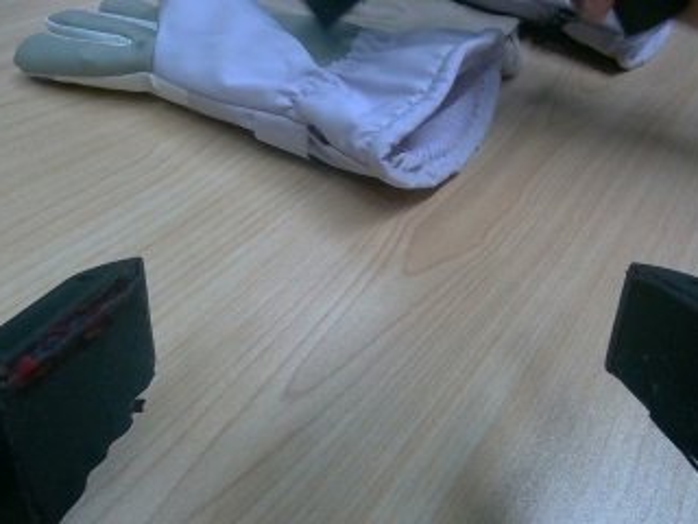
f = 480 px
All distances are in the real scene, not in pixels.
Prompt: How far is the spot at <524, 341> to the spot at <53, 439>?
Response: 12.6 centimeters

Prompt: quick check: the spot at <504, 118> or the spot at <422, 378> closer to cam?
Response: The spot at <422, 378>

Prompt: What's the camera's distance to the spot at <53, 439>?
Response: 6.0 centimeters

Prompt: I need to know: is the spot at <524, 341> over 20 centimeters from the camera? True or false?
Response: False

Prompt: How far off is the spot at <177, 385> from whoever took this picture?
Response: 13.2 centimeters

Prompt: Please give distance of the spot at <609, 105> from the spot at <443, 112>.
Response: 10.9 centimeters

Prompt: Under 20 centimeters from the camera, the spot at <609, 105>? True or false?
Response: False

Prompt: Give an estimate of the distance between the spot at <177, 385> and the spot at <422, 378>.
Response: 6.9 centimeters

